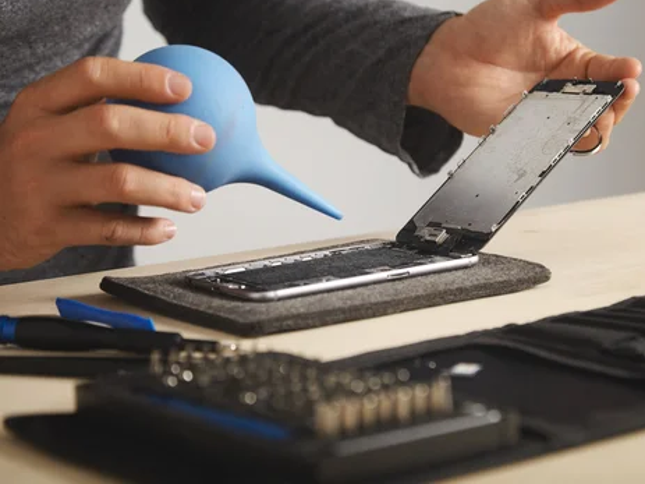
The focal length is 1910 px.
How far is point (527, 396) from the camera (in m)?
0.806
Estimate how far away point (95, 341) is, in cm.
88.9
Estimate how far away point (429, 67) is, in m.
1.282
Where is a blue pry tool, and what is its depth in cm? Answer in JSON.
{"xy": [102, 315], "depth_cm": 93.7}
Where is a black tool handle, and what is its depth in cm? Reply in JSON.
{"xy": [87, 336], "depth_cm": 89.2}
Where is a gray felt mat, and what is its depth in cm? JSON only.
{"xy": [326, 304], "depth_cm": 96.1}
